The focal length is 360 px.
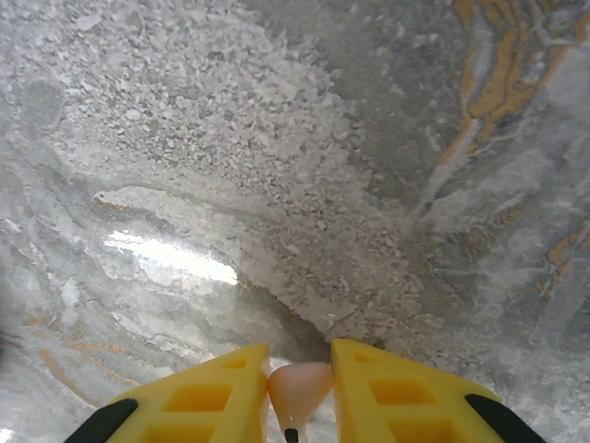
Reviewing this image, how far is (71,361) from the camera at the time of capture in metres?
0.11

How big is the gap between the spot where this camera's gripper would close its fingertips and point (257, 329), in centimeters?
1.4

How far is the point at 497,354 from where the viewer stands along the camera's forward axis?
8.8cm

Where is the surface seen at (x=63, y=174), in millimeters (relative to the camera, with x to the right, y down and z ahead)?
(-59, -12, 90)

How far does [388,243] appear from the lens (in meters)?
0.08

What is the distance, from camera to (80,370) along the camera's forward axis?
0.11 m

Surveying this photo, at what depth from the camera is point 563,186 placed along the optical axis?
0.07 m

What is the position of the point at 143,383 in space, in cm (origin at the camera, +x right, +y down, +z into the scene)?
(-4.8, 5.0, 11.1)

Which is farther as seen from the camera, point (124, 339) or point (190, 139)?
point (124, 339)

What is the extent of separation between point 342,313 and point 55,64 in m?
0.09

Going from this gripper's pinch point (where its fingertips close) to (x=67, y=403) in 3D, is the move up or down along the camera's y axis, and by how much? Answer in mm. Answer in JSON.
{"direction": "down", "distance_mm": 26}

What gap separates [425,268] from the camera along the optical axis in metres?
0.08

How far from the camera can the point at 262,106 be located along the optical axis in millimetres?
77

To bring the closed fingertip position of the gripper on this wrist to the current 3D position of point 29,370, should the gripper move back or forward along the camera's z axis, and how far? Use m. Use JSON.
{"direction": "forward", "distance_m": 0.023}

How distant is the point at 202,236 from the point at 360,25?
59mm

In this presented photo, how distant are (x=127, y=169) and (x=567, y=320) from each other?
10.9 cm

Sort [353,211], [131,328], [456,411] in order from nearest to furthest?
[456,411]
[353,211]
[131,328]

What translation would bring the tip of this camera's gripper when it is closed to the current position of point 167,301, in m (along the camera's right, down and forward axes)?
(-0.037, -0.014, 0.005)

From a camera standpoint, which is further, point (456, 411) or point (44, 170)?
point (44, 170)

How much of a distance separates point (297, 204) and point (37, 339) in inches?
3.76

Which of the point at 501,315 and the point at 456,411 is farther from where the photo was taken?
the point at 501,315

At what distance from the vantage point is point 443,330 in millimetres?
88

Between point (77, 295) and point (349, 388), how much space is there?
82 millimetres

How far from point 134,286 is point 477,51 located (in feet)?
0.32

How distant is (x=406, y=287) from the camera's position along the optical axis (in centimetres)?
8.6

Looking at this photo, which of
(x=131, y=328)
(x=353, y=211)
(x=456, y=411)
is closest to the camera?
(x=456, y=411)

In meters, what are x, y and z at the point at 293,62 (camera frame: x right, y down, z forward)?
(-0.001, -0.032, 0.073)
